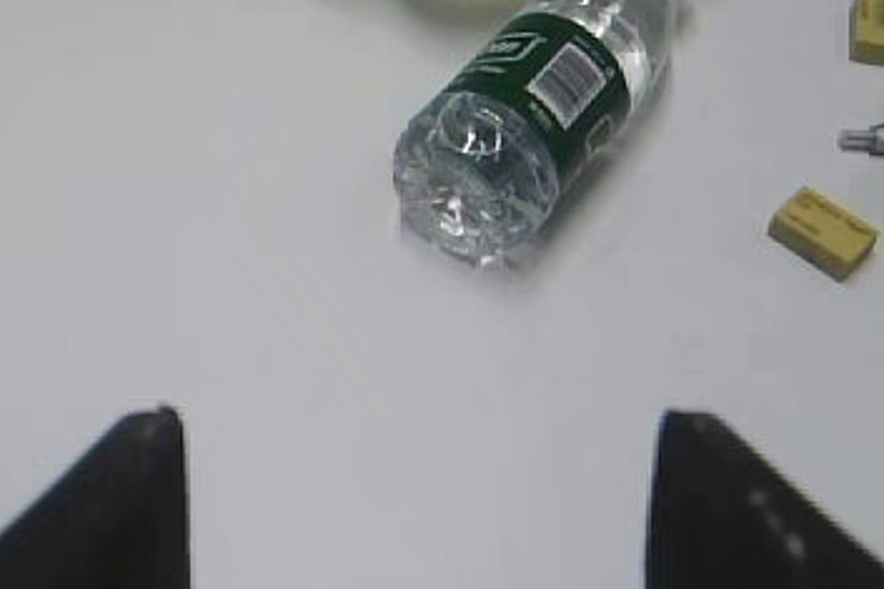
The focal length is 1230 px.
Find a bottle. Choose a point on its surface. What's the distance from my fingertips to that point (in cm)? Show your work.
Where the fingertips would meet: at (416, 531), depth ≈ 12.0 cm
Bottle: at (539, 101), depth ≈ 42.1 cm
Forward = object depth − fingertip depth = 42.1 − 12.0 = 30.1 cm
Right of the fingertips ≈ 4.9 cm
Down from the fingertips ≈ -5.8 cm
Total distance = √(forward² + right² + down²) = √(30.1² + 4.9² + (-5.8)²) = 31.0 cm
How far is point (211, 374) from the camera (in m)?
0.418
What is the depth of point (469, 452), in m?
0.398
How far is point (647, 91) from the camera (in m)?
0.467
